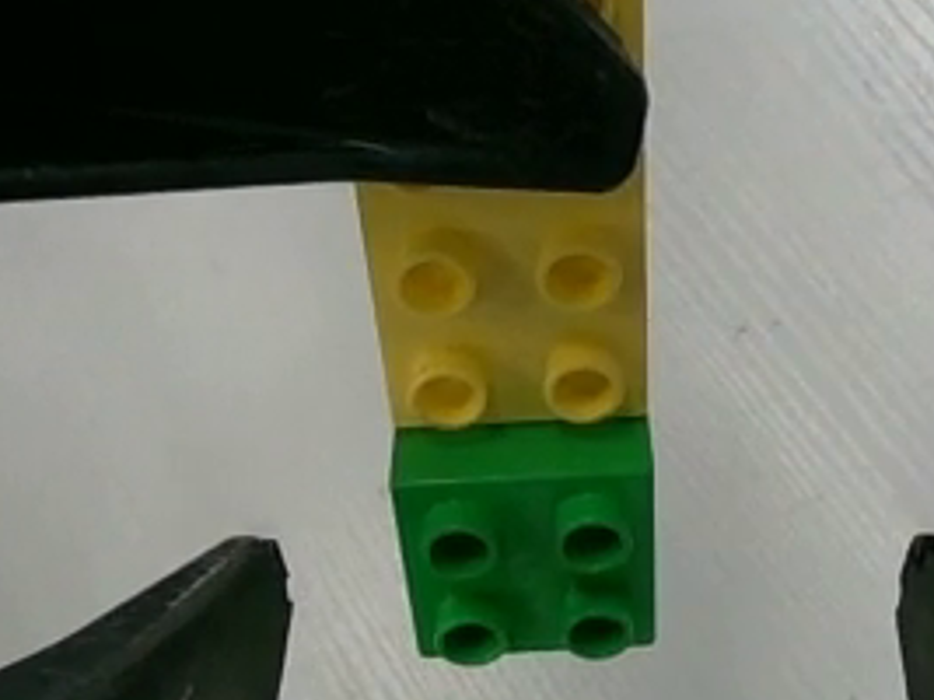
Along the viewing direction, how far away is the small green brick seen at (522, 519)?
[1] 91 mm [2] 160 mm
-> 2
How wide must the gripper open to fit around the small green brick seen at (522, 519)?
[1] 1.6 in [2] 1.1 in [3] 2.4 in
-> 2
